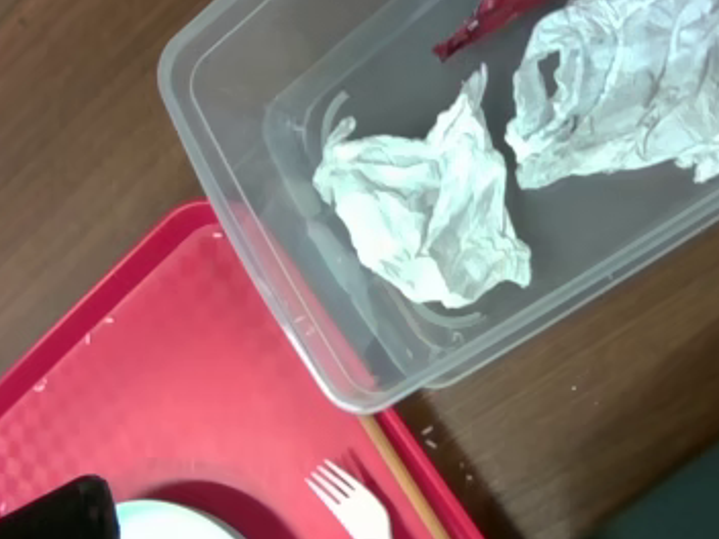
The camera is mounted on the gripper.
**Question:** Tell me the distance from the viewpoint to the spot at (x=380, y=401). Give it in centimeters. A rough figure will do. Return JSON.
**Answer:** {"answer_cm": 26}

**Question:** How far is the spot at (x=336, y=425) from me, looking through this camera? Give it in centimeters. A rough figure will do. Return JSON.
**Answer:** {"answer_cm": 37}

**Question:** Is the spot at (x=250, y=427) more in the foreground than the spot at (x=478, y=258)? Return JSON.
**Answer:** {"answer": false}

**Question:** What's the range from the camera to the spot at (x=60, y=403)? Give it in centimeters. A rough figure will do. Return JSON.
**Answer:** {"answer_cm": 45}

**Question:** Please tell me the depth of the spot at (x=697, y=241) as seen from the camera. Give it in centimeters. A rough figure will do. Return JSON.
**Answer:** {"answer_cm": 30}

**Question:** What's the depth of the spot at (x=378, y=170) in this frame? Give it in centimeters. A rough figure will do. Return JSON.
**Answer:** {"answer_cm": 34}

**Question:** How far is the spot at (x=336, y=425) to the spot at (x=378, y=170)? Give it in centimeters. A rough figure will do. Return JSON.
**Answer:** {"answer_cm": 14}

